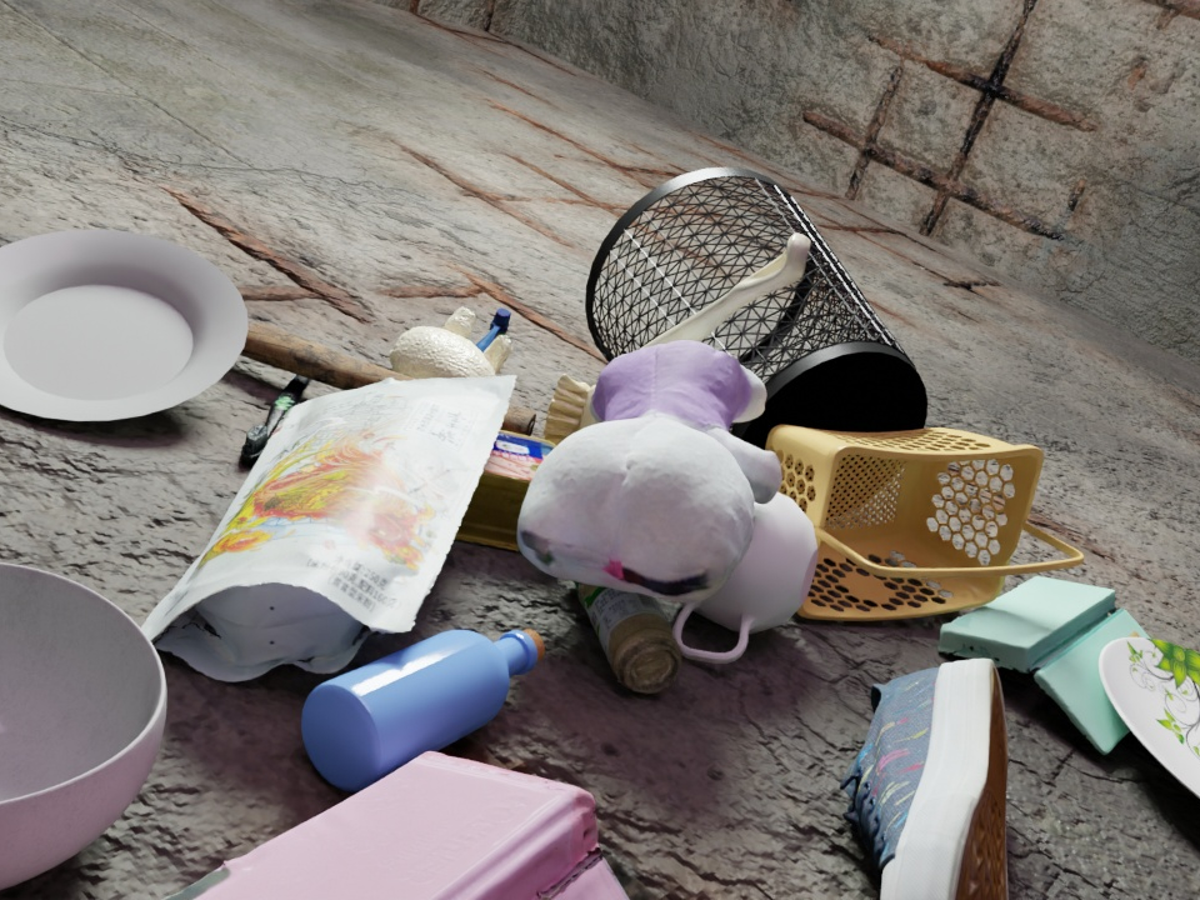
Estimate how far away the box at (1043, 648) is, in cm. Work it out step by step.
Edge pixels: (942, 625), (1124, 736)
Real span ≈ 15.4 cm
Span in pixels = √((1124 − 942)² + (736 − 625)²) = 213 px
Focal length ≈ 1150 px
Distance from the camera = focal length × real span ÷ span in pixels = 1150 × 15.4 ÷ 213 = 83.1 cm
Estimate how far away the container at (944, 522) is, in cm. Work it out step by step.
Edge pixels: (768, 438), (1082, 562)
Real span ≈ 23.1 cm
Span in pixels = √((1082 − 768)² + (562 − 438)²) = 338 px
Distance from the camera = focal length × real span ÷ span in pixels = 1150 × 23.1 ÷ 338 = 78.6 cm
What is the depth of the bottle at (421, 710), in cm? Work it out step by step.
Edge pixels: (307, 753), (540, 636)
Real span ≈ 12.0 cm
Span in pixels = √((540 − 307)² + (753 − 636)²) = 261 px
Distance from the camera = focal length × real span ÷ span in pixels = 1150 × 12.0 ÷ 261 = 52.9 cm
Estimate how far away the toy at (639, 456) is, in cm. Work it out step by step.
Edge pixels: (710, 345), (587, 585)
Real span ≈ 15.6 cm
Span in pixels = √((710 − 587)² + (585 − 345)²) = 270 px
Distance from the camera = focal length × real span ÷ span in pixels = 1150 × 15.6 ÷ 270 = 66.4 cm
